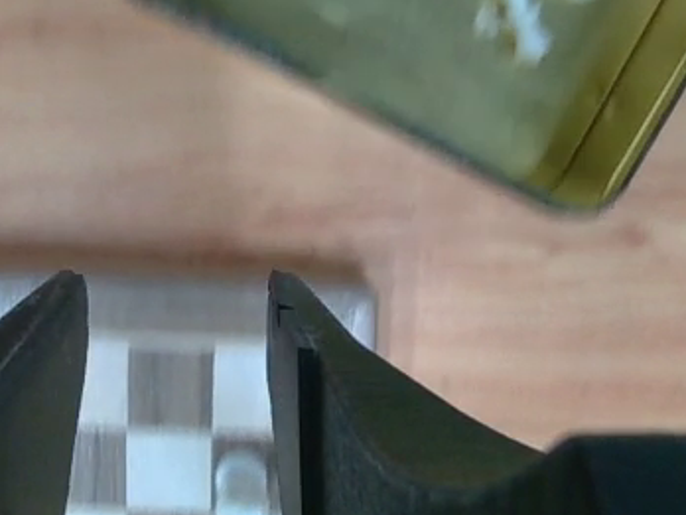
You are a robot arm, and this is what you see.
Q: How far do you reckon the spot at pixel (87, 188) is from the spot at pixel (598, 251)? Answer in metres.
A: 0.187 m
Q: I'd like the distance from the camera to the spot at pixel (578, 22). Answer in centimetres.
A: 30.0 cm
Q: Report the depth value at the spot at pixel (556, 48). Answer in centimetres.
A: 30.1 cm
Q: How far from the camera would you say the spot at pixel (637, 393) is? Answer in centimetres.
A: 33.7 cm
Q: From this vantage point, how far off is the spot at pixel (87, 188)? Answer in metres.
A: 0.302 m
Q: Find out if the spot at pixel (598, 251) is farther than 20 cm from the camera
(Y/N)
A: Y
